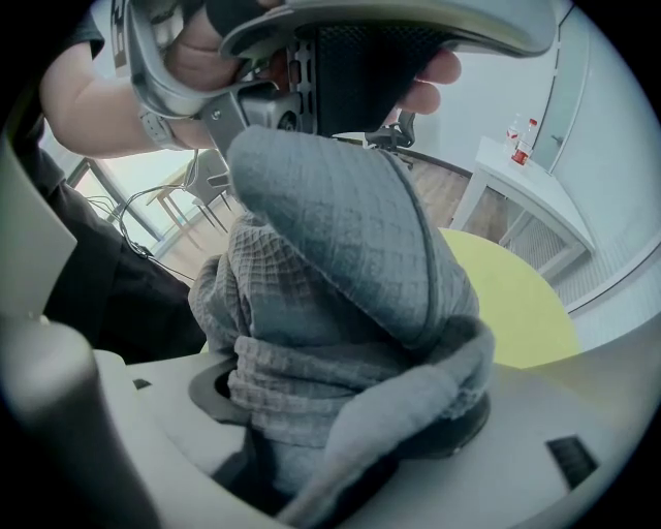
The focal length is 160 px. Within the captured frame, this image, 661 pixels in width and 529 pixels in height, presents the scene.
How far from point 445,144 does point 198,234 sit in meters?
3.42

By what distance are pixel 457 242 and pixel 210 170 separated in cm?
174.4

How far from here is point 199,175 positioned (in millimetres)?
995

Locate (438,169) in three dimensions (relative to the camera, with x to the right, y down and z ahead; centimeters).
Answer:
(145.8, -130.3, 170.3)

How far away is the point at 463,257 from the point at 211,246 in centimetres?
200.6

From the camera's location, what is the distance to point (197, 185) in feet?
3.31

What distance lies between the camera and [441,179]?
160.1 centimetres

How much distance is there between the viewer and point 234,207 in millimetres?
1779

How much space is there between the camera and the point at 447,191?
4.835 feet

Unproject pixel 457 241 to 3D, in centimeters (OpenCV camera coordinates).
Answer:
(23.4, -4.4, 24.6)

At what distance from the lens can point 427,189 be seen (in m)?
1.51

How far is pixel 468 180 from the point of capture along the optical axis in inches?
61.72

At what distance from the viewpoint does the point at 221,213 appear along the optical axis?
1.76 meters

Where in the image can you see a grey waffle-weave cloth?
(332, 270)
